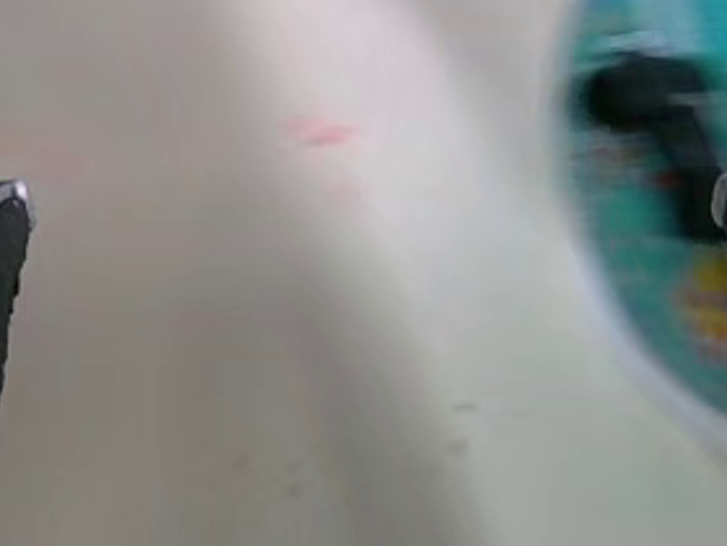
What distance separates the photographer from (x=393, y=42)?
361 millimetres

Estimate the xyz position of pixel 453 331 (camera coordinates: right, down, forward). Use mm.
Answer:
(25, 16, 296)

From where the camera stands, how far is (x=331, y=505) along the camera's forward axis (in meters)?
0.259

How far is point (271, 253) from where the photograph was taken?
0.296 m

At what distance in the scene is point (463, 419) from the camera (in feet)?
0.927

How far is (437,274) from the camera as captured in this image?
30.7 centimetres

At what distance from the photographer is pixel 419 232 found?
31.3cm

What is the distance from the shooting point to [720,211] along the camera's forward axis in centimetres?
10.9

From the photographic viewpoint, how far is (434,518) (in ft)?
0.868

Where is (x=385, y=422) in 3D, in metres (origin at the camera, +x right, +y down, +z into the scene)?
(0.005, 0.039, 0.276)

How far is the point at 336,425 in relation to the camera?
272 mm
